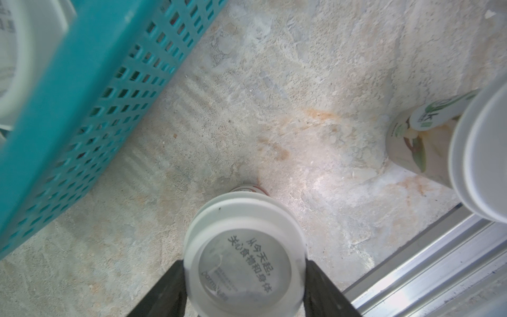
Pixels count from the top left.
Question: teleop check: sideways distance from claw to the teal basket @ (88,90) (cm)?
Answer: left by 5.5 cm

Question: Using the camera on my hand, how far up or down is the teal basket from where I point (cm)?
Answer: up by 8.2 cm

